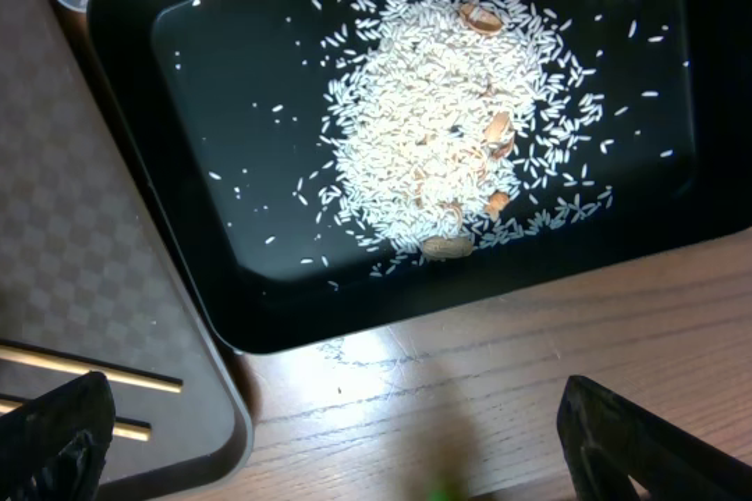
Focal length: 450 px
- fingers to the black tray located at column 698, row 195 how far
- 24.8 cm
